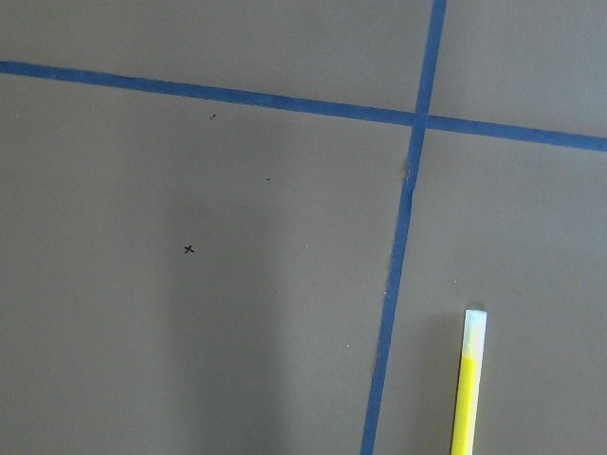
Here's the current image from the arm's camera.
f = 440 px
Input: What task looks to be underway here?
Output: unclear, no action visible
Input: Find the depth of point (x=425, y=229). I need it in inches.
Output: 13.5
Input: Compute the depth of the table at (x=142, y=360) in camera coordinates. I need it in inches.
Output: 14.2
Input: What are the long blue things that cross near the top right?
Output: blue lines on the grey surface
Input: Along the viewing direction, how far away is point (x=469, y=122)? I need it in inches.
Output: 13.2
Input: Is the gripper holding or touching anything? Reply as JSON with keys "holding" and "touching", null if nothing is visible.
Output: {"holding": null, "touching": null}
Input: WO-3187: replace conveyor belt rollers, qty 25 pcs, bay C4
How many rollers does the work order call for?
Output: The work order calls for 25 rollers.
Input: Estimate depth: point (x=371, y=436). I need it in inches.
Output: 14.1
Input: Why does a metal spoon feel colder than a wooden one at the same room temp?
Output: Metal conducts heat away from your hand faster than wood does.
